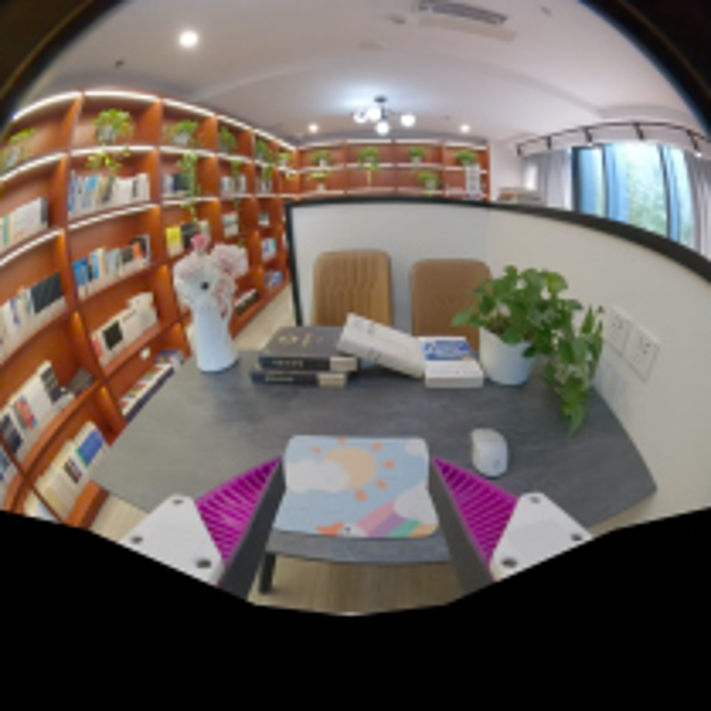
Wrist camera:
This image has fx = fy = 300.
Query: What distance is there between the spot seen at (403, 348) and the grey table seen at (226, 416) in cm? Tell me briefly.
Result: I'd say 44.7 cm.
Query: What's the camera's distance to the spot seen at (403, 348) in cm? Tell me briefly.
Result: 73.1 cm or so.
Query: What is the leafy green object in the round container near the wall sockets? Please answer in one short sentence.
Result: It is a potted plant with trailing leaves.
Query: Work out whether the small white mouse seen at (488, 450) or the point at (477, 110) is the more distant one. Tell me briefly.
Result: The point at (477, 110) is the more distant one.
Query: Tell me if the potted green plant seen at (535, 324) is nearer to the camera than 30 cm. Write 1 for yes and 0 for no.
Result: 0
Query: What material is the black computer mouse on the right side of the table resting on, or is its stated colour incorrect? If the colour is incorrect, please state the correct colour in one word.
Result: White.
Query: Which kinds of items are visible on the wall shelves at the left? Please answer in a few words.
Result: Books and green plants.
